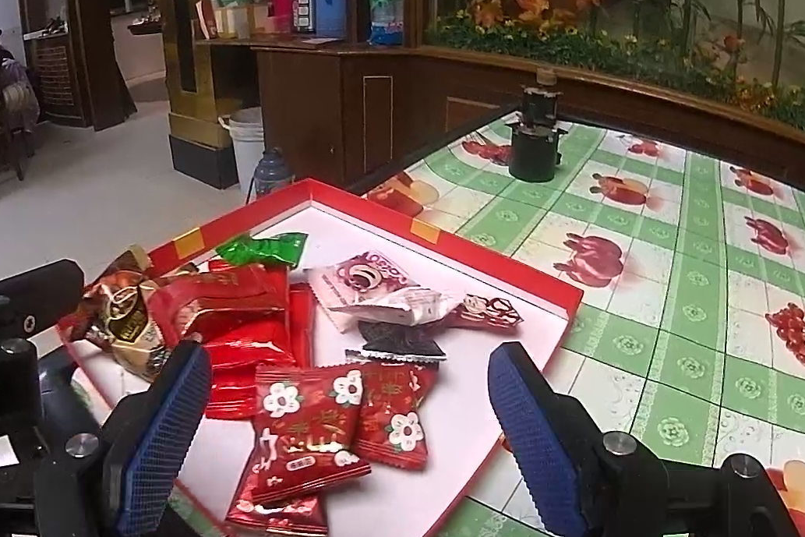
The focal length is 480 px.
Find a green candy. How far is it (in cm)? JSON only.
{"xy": [261, 249], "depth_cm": 30.1}
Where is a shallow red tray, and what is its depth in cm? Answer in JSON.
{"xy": [553, 309], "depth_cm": 32.0}
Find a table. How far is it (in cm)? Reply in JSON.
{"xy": [725, 309], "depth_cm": 30.7}
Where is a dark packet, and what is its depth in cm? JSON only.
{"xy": [401, 340], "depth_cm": 26.1}
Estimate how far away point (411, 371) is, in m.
0.24
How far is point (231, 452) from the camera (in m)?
0.22
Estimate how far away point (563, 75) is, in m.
1.27
